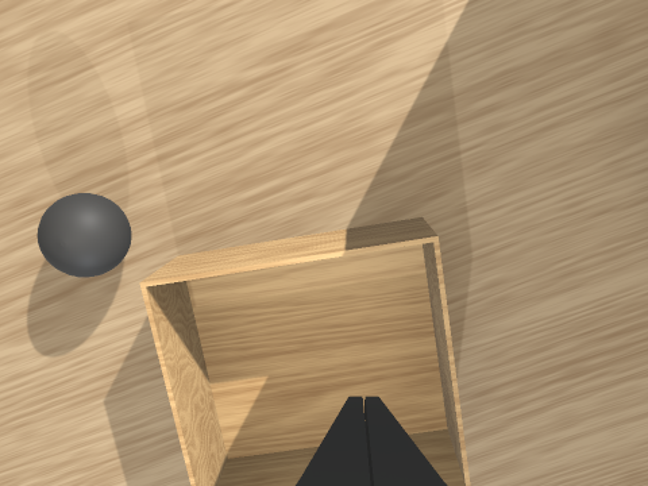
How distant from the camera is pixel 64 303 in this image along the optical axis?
0.279 meters

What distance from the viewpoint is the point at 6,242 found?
27.3 cm

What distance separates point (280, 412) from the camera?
11.09 inches

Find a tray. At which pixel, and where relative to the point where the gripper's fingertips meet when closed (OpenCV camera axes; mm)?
[305, 348], offset (-23, 2, 100)

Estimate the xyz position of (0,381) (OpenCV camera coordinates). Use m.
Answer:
(-0.177, 0.076, 0.290)

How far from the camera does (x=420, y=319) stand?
26.6cm

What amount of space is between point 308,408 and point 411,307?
0.258ft

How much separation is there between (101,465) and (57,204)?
15.5 cm

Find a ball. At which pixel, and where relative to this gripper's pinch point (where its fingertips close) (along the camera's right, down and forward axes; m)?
[84,235], offset (-0.118, -0.057, 0.058)

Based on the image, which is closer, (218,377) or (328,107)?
(328,107)

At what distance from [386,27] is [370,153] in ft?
0.191

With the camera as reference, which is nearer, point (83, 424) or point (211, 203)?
point (211, 203)

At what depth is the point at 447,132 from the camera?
0.818ft

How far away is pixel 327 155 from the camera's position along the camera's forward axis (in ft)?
0.836

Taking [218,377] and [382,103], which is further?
[218,377]

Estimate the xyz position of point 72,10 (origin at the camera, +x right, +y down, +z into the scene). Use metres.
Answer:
(-0.118, -0.109, 0.248)

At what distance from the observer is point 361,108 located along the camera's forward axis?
249 millimetres

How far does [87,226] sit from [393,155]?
14.4cm

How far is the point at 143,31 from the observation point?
0.813 feet
